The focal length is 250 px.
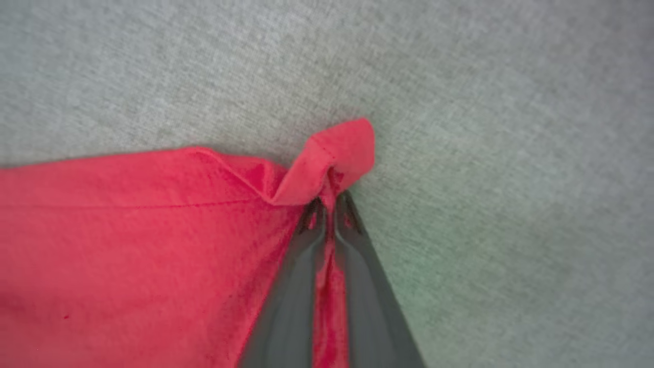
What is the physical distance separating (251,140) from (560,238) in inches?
4.75

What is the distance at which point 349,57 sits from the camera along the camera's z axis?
0.074 meters

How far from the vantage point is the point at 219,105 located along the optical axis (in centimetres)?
7.6

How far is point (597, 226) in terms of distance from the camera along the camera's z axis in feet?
0.306

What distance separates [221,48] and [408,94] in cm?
5.8

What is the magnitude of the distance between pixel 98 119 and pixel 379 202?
0.094 metres

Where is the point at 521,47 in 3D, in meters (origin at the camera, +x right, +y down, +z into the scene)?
(0.061, -0.042, 0.076)

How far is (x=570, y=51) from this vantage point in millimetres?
76

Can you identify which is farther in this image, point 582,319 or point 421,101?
point 582,319

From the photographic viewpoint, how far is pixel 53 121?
2.99 inches

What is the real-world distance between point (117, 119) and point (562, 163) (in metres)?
0.150

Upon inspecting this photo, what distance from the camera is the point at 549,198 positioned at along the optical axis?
89 millimetres

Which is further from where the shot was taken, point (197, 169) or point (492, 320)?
point (492, 320)

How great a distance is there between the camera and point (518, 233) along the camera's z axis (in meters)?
0.092

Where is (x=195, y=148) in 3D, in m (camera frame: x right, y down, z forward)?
(-0.041, -0.010, 0.079)

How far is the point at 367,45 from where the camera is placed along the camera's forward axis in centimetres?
7.4

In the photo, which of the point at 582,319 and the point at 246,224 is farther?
the point at 582,319

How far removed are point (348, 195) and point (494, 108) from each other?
0.181 ft

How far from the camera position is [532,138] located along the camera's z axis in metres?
0.083

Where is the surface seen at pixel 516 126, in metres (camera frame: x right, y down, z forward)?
(0.064, -0.018, 0.082)
